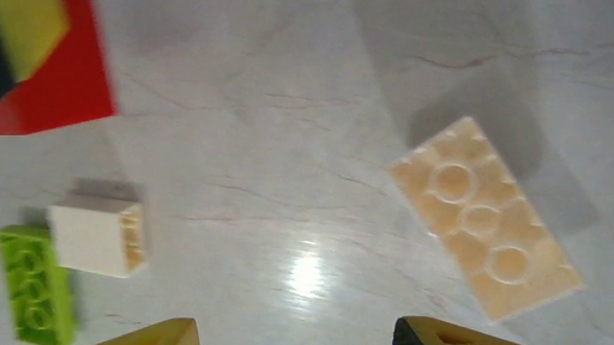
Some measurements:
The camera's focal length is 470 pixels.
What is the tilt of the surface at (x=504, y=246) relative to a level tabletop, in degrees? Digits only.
3
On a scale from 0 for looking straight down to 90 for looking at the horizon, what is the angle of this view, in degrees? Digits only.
23
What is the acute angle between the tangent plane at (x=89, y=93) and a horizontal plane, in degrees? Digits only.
69
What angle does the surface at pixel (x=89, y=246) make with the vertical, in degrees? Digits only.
89
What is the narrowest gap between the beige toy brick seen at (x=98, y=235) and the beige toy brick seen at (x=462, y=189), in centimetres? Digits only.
11.7
